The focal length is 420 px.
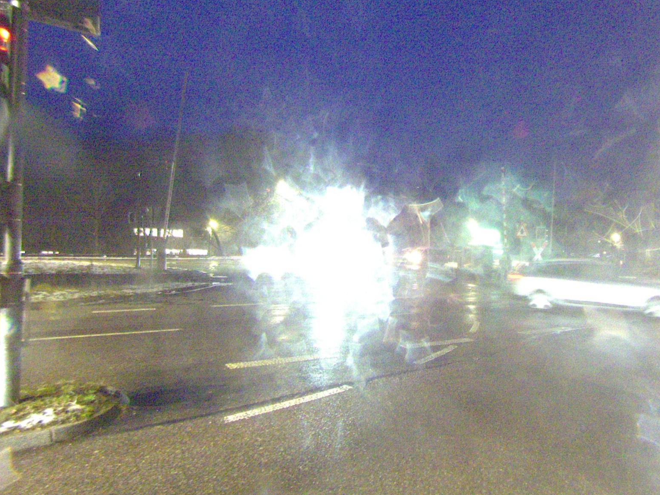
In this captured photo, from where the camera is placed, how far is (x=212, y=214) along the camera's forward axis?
53.2 meters

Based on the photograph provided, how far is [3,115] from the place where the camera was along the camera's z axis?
142 inches

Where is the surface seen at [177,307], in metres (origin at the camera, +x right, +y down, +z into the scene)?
(-3.87, 1.47, 10.72)

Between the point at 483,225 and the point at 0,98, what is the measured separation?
837 inches

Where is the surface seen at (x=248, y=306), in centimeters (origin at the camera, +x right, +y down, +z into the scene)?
(-223, 155, 1155)

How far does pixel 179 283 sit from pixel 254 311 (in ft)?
22.7

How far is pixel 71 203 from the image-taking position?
44.2 metres

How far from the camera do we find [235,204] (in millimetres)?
47563

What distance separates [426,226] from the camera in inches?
2722

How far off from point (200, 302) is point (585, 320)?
35.0 ft

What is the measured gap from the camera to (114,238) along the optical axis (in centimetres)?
4619

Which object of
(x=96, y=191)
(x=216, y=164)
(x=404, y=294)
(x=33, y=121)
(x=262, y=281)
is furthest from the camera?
(x=216, y=164)

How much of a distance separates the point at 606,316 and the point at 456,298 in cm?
419

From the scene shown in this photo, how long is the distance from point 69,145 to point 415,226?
1914 inches

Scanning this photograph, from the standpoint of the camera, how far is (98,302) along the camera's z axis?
40.9ft

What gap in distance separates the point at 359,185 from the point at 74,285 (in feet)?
176

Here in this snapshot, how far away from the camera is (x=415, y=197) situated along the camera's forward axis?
2682 inches

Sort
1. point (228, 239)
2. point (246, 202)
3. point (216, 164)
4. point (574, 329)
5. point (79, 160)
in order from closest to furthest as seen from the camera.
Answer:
point (574, 329)
point (79, 160)
point (216, 164)
point (246, 202)
point (228, 239)

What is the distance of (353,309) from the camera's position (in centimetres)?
1065

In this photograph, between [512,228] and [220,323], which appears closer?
[220,323]

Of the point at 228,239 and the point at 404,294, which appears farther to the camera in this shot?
the point at 228,239

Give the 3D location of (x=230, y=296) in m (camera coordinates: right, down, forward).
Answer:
(-3.19, 1.51, 13.49)

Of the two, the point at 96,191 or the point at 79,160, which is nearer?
the point at 79,160
